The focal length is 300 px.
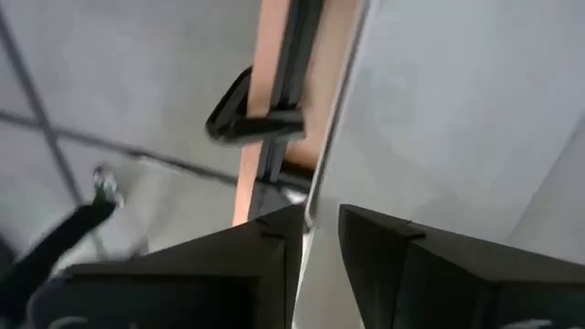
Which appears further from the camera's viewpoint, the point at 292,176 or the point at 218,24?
the point at 218,24

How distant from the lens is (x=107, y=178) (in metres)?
1.425

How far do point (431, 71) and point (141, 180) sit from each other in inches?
57.73

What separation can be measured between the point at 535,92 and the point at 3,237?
2.855 m

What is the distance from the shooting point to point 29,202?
1.693 meters

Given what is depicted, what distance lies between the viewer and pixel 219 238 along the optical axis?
60 mm

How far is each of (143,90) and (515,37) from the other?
1156 millimetres

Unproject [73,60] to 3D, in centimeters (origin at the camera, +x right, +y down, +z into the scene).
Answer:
(-80.1, -37.8, 105.8)

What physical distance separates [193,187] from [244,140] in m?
1.238

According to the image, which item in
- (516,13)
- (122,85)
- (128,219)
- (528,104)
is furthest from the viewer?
(128,219)

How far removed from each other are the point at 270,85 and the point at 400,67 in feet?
0.290

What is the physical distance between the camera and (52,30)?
0.999m

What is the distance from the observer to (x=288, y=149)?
253 millimetres

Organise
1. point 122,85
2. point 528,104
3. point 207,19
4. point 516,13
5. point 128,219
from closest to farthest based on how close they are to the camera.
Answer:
point 516,13 → point 528,104 → point 207,19 → point 122,85 → point 128,219

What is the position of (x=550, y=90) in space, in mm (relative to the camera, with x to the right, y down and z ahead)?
(159, -46, 182)

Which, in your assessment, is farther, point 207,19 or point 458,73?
point 207,19

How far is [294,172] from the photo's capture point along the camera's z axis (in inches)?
10.48

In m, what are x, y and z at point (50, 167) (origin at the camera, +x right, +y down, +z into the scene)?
(-1.227, 0.012, 1.470)

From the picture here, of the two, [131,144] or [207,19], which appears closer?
[207,19]

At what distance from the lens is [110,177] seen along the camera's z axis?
1.423m

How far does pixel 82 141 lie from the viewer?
51.59 inches

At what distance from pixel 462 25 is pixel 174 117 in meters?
1.112

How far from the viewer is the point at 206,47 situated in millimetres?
919
